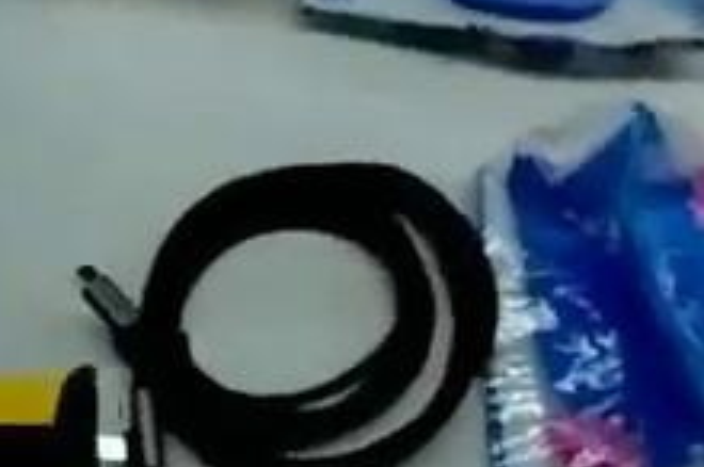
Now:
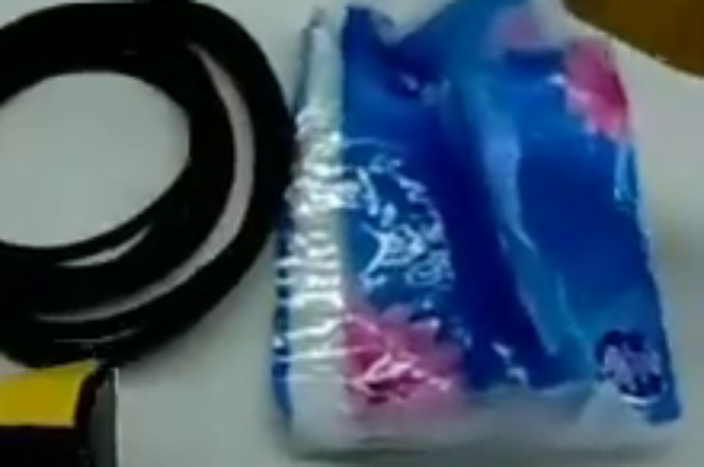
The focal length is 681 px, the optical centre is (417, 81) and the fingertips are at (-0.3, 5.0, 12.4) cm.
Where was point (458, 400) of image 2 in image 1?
out of view
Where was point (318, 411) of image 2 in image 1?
out of view
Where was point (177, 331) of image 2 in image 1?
[407, 454]
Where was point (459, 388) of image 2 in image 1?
out of view
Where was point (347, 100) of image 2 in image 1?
[523, 238]
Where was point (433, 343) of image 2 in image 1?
[621, 434]
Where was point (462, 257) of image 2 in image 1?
[635, 361]
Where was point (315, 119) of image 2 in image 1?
[501, 258]
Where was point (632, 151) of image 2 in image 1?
out of view
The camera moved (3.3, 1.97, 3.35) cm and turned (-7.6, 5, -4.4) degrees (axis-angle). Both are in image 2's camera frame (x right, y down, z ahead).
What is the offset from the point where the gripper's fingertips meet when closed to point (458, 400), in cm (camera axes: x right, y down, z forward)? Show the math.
Match in image 1: out of view, so can't triangulate
Estimated depth ≈ 14.1 cm
Right of the camera ≈ 0.9 cm
Down from the camera ≈ 7.2 cm
From the fingertips = (right, down, depth) - fingertips = (0.9, 7.2, 14.1) - (-0.3, 5.0, 12.4) = (1.2, 2.2, 1.7) cm
Between the fingers? no
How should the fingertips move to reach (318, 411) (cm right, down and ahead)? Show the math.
Match in image 1: out of view, so can't triangulate
Estimated depth ≈ 14.3 cm
Right of the camera ≈ -2.3 cm
Down from the camera ≈ 7.6 cm
From the fingertips = (right, down, depth) - fingertips = (-2.3, 7.6, 14.3) - (-0.3, 5.0, 12.4) = (-2.0, 2.6, 1.9) cm
Between the fingers? no
